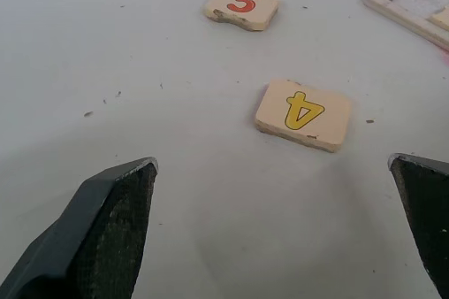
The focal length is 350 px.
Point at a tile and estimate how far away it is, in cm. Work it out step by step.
Position in the image: (308, 116)
Edges: (260, 103), (347, 125)
Size in the image = √((347 - 260)² + (125 - 103)²) = 90 px
True size ≈ 3.5 cm
Depth = focal length · true size / size in the image = 350 · 3.5 / 90 = 13.6 cm
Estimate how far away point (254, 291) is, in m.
0.101
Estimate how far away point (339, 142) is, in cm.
13.0
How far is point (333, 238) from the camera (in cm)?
11.1
